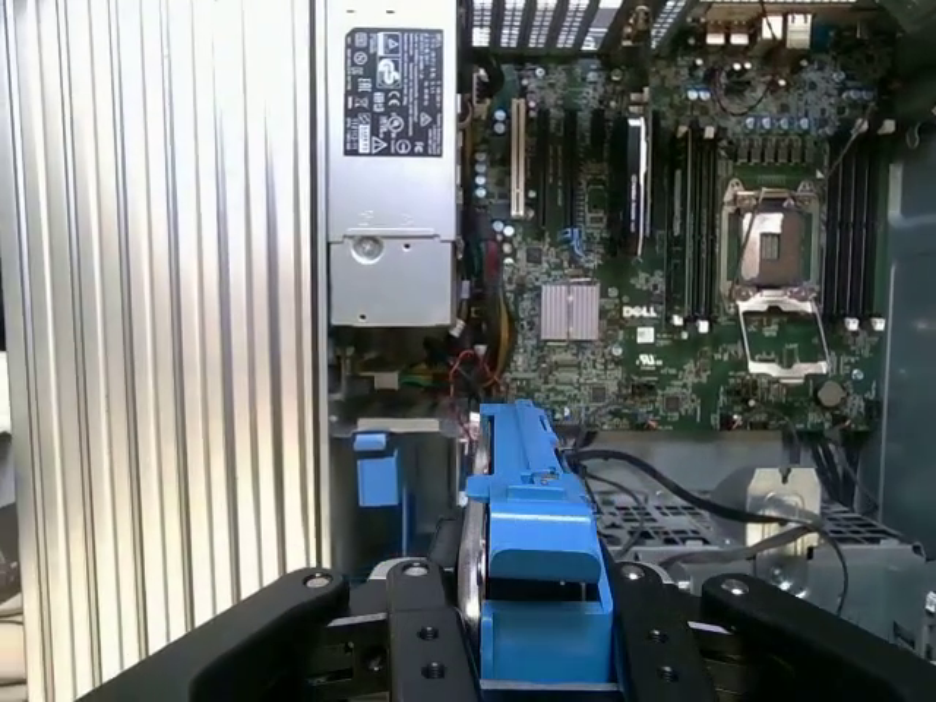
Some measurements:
- true width of the motherboard: 0.313 m.
- length (the blue bracket located at (x=378, y=461)): 0.041 m.
- range the blue bracket located at (x=378, y=461) to the motherboard located at (x=688, y=225): 0.296 m.
- the blue bracket located at (x=378, y=461) width (real): 0.022 m.
- depth of the motherboard: 0.437 m.
